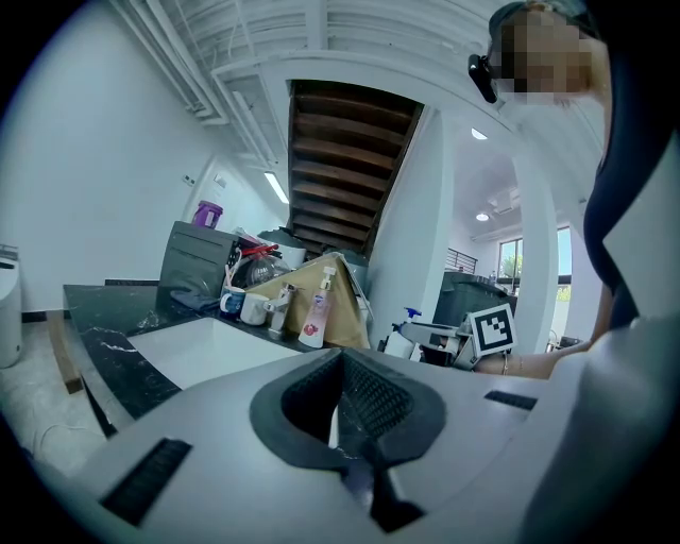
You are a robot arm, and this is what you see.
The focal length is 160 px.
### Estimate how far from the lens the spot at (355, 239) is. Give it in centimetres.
About 243.1 cm

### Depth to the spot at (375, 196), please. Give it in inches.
About 74.0 in

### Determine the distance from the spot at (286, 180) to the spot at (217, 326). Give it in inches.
About 121.3 in

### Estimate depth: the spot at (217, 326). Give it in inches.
About 16.9 in

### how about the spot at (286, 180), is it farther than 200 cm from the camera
Yep

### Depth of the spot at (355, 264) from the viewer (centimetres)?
About 157.6 cm

